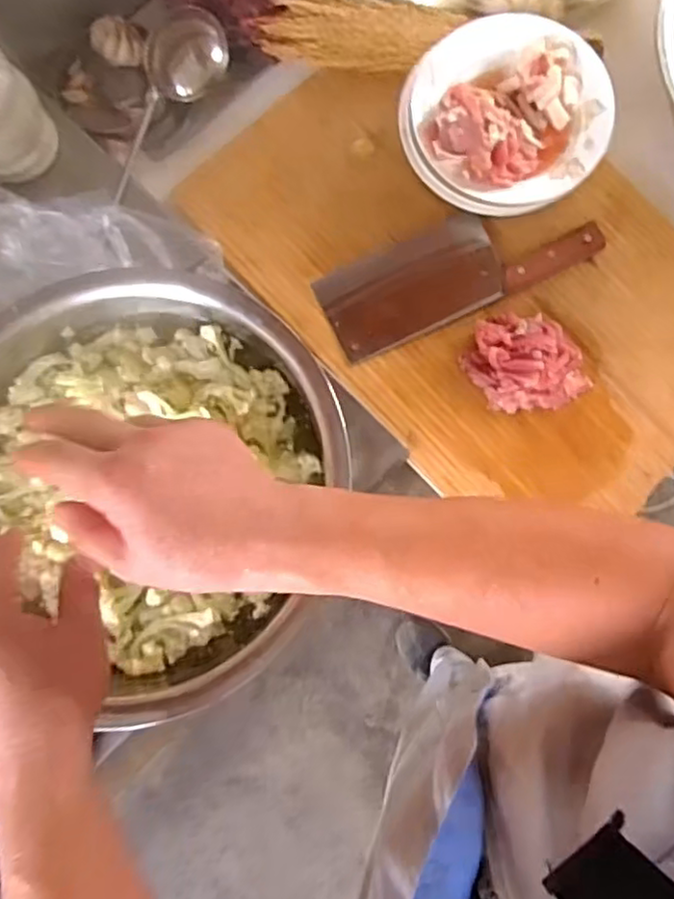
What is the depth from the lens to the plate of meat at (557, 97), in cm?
67.6
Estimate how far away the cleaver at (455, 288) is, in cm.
69.7
